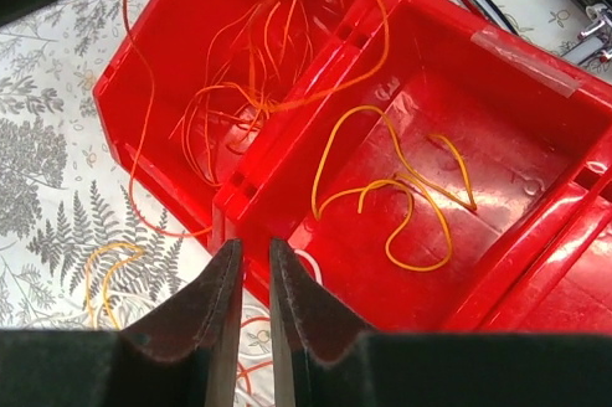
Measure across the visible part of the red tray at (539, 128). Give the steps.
Physical size ≈ 11.2 cm
Opposite edges: (331, 96), (527, 265)
Apparent size = √((527 - 331)² + (265 - 96)²) = 259 px
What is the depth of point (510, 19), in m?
0.275
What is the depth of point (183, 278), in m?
0.344
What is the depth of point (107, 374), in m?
0.035
